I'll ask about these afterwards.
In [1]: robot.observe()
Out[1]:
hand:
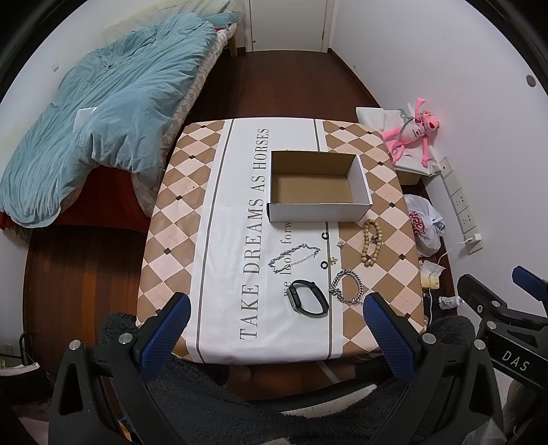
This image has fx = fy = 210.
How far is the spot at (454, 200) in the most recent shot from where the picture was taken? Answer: 66.3 centimetres
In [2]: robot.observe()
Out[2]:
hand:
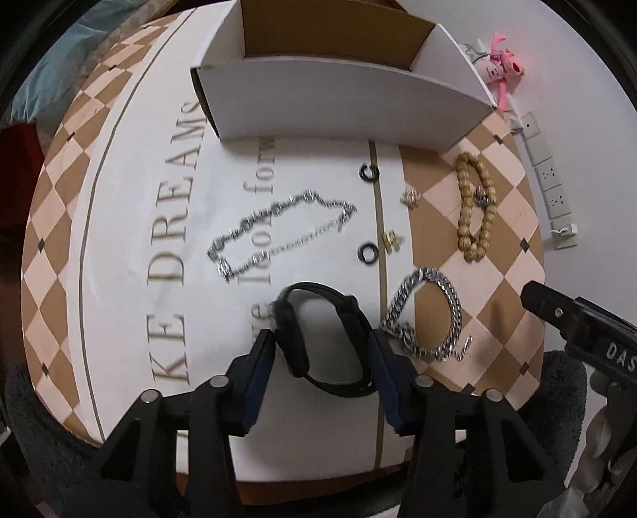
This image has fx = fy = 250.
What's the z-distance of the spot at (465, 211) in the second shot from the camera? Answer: 16.1 centimetres
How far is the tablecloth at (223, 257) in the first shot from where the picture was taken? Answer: 36.8 centimetres
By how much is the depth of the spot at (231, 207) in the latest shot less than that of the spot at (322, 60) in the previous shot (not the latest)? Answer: 147.0 centimetres
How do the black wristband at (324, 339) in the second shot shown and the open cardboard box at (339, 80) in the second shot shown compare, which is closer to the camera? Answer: the open cardboard box
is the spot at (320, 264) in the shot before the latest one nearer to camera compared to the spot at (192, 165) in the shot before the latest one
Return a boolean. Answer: true
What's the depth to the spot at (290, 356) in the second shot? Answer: 12.1 centimetres
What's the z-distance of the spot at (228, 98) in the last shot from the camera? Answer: 10.4 centimetres
